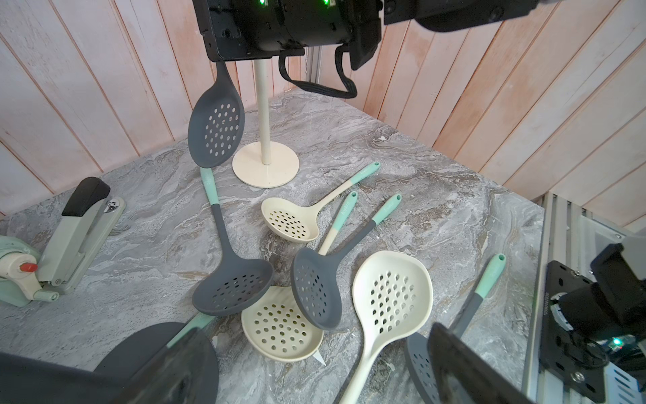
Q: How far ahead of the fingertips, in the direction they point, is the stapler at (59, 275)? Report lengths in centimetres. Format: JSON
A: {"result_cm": 15.3}
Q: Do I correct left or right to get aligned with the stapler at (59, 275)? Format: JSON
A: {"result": "left"}
